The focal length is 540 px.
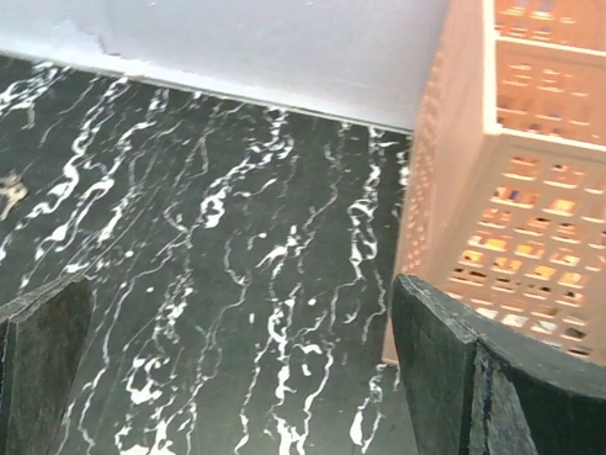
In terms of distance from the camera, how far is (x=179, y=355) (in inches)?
18.42

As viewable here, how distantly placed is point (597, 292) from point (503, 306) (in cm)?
5.8

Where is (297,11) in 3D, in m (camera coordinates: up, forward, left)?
(0.244, 0.603, 0.007)

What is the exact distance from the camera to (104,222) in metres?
0.548

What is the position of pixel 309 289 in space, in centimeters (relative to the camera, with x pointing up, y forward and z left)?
(-5.9, 51.8, -0.5)

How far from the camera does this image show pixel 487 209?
0.998 feet

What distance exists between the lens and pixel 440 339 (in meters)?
0.110

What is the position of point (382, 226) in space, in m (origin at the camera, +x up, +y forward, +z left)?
(0.001, 0.570, -0.082)

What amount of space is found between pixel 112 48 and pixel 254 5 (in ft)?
0.723

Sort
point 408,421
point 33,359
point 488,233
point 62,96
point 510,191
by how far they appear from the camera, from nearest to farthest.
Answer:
point 33,359, point 510,191, point 488,233, point 408,421, point 62,96

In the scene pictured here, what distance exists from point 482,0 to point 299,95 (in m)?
0.354

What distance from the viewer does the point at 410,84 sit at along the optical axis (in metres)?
0.640

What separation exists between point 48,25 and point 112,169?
26.3cm

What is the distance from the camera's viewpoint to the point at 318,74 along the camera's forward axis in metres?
0.657

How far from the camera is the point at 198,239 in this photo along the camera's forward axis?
1.783 ft

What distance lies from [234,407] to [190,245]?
0.563 feet

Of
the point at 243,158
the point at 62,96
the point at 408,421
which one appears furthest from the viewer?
the point at 62,96

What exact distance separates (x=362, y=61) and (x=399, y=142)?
105mm

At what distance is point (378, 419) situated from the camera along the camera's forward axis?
0.449 m

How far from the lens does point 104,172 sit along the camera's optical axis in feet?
1.936

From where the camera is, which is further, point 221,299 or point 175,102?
point 175,102

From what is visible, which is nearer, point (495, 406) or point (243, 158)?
point (495, 406)

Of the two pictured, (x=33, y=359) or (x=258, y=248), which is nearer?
(x=33, y=359)
